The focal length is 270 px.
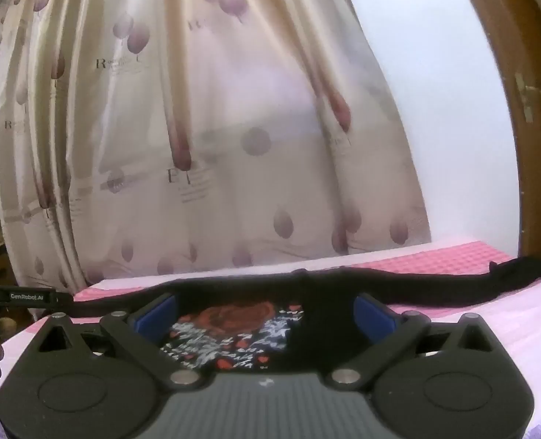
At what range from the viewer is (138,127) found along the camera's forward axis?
0.727m

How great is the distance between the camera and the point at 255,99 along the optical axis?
26.38 inches

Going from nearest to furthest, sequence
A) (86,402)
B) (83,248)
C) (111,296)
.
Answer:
(86,402)
(111,296)
(83,248)

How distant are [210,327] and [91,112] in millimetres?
765

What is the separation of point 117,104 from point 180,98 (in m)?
0.265

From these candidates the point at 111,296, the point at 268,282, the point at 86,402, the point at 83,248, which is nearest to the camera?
the point at 86,402

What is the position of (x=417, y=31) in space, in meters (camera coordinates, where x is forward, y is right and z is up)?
(0.565, 0.420, 0.547)

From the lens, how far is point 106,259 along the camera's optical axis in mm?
806

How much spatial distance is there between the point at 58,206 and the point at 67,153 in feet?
0.610

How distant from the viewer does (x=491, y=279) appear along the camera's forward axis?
36.2 centimetres

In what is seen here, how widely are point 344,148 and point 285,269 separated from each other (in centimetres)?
33.2

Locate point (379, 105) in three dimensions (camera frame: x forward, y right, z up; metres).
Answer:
(0.618, 0.277, 0.292)

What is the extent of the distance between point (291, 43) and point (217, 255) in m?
0.614

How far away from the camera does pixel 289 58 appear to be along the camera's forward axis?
624mm

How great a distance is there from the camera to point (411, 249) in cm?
64.4

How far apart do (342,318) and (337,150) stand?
396 mm

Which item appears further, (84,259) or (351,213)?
(84,259)

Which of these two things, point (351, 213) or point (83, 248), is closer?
point (351, 213)

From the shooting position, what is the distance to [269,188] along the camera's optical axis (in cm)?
71.2

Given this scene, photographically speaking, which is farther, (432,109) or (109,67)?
(109,67)

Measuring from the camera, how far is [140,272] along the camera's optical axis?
0.814 m

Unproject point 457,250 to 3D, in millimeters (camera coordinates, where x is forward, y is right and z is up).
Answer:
(558, 461, -71)

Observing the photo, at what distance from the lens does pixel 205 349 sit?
1.189 ft
